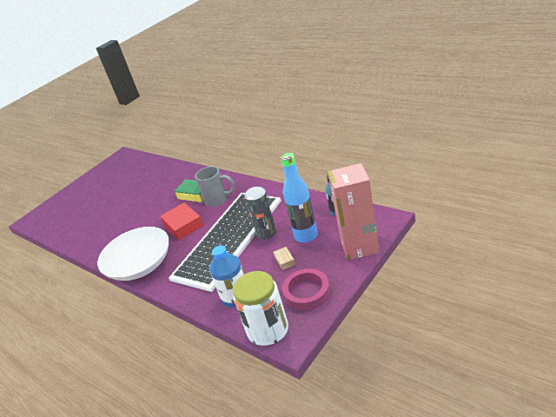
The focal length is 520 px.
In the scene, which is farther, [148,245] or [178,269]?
[148,245]

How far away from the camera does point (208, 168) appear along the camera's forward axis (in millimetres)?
1492

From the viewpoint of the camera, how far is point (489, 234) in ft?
7.023

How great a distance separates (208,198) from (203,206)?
0.131ft

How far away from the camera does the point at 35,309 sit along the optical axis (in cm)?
236.7

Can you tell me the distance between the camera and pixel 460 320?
6.030ft

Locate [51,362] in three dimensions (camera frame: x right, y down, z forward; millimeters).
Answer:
(-929, 634, 2075)

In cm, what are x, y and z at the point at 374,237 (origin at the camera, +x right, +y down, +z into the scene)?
(21.5, 6.5, 116.6)

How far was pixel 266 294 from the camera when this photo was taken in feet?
3.205

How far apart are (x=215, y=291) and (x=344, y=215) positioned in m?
0.352

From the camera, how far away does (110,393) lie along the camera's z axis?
1887 millimetres

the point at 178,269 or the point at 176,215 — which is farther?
the point at 176,215

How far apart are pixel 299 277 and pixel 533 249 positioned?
1266mm

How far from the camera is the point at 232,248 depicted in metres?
1.294

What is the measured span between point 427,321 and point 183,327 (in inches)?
36.97

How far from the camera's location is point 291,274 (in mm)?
1164

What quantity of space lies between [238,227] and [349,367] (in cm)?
73.1

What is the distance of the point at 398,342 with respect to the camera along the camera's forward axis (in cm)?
181.5

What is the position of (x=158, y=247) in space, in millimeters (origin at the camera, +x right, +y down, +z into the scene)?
(-320, 104, 1370)

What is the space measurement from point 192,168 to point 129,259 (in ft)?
1.458
